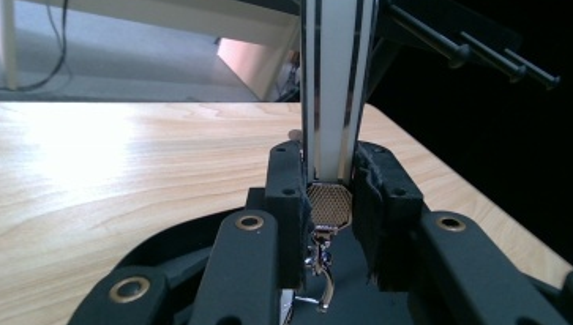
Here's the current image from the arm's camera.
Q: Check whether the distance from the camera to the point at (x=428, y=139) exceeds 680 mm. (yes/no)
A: Yes.
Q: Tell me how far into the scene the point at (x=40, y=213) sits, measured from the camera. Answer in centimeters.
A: 21.1 cm.
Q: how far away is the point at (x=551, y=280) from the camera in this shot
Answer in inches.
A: 15.9 in.
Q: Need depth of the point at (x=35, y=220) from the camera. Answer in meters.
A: 0.207 m.
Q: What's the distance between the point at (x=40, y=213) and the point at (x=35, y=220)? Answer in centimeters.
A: 0.5 cm.
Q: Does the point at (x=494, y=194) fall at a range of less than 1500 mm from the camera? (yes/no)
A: Yes.
